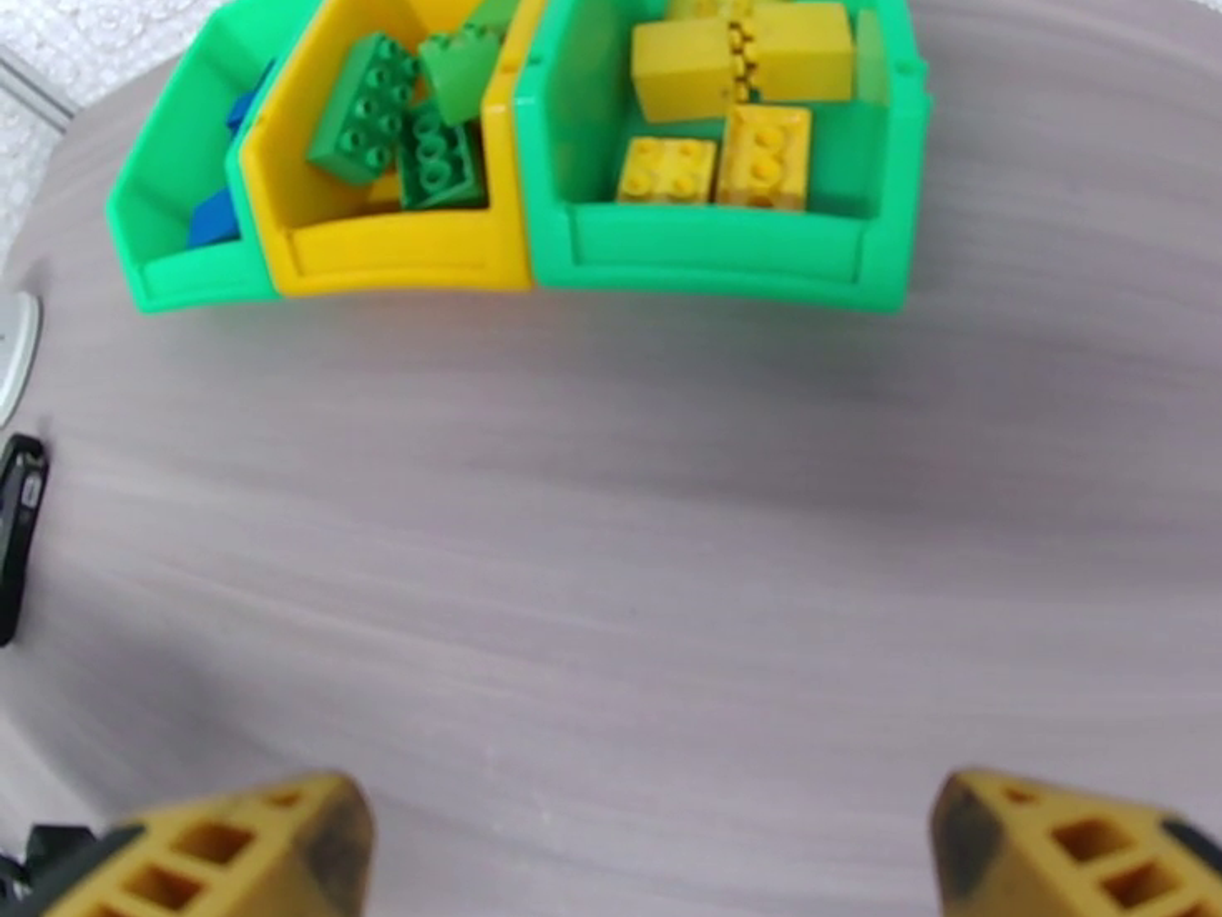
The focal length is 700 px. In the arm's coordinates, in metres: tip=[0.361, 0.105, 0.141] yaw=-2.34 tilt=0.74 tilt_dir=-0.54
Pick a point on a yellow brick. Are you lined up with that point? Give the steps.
Yellow brick: at (767, 140)
Going straight down, the gripper lands at: (750, 720)
Offset right in the picture ≈ 0.019 m
Offset up in the picture ≈ 0.203 m
Picture right, in the arm's axes = (cos(yaw), sin(yaw)) = (cos(-2.34), sin(-2.34)) = (-0.696, -0.718)
Picture up, in the arm's axes = (-sin(yaw), cos(yaw)) = (0.718, -0.696)
Move = offset right × picture right + offset up × picture up = 0.019 × (-0.696, -0.718) + 0.203 × (0.718, -0.696) = (0.133, -0.155) m
Target = tip + move = (0.361, 0.105) + (0.133, -0.155) = (0.494, -0.050) m
Distance to move = √(0.133² + (-0.155)²) = 0.204 m
Lined up (within 0.02 m)? 0.204 ≥ 0.02, so no
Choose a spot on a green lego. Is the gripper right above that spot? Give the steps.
Green lego: at (357, 133)
Going straight down, the gripper lands at: (750, 720)
Offset right in the picture ≈ -0.139 m
Offset up in the picture ≈ 0.217 m
Picture right, in the arm's axes = (cos(yaw), sin(yaw)) = (cos(-2.34), sin(-2.34)) = (-0.696, -0.718)
Picture up, in the arm's axes = (-sin(yaw), cos(yaw)) = (0.718, -0.696)
Move = offset right × picture right + offset up × picture up = -0.139 × (-0.696, -0.718) + 0.217 × (0.718, -0.696) = (0.253, -0.051) m
Target = tip + move = (0.361, 0.105) + (0.253, -0.051) = (0.614, 0.054) m
Distance to move = √(0.253² + (-0.051)²) = 0.258 m
Lined up (within 0.02 m)? 0.258 ≥ 0.02, so no
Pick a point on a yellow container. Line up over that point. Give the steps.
Yellow container: at (334, 238)
Going straight down, the gripper lands at: (750, 720)
Offset right in the picture ≈ -0.142 m
Offset up in the picture ≈ 0.170 m
Picture right, in the arm's axes = (cos(yaw), sin(yaw)) = (cos(-2.34), sin(-2.34)) = (-0.696, -0.718)
Picture up, in the arm's axes = (-sin(yaw), cos(yaw)) = (0.718, -0.696)
Move = offset right × picture right + offset up × picture up = -0.142 × (-0.696, -0.718) + 0.170 × (0.718, -0.696) = (0.221, -0.016) m
Target = tip + move = (0.361, 0.105) + (0.221, -0.016) = (0.582, 0.089) m
Distance to move = √(0.221² + (-0.016)²) = 0.222 m
Lined up before moving (within 0.02 m)? 0.222 ≥ 0.02, so no
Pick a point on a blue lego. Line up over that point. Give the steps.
Blue lego: at (215, 225)
Going straight down, the gripper lands at: (750, 720)
Offset right in the picture ≈ -0.241 m
Offset up in the picture ≈ 0.211 m
Picture right, in the arm's axes = (cos(yaw), sin(yaw)) = (cos(-2.34), sin(-2.34)) = (-0.696, -0.718)
Picture up, in the arm's axes = (-sin(yaw), cos(yaw)) = (0.718, -0.696)
Move = offset right × picture right + offset up × picture up = -0.241 × (-0.696, -0.718) + 0.211 × (0.718, -0.696) = (0.319, 0.026) m
Target = tip + move = (0.361, 0.105) + (0.319, 0.026) = (0.680, 0.131) m
Distance to move = √(0.319² + 0.026²) = 0.320 m
Lined up before moving (within 0.02 m)? 0.320 ≥ 0.02, so no
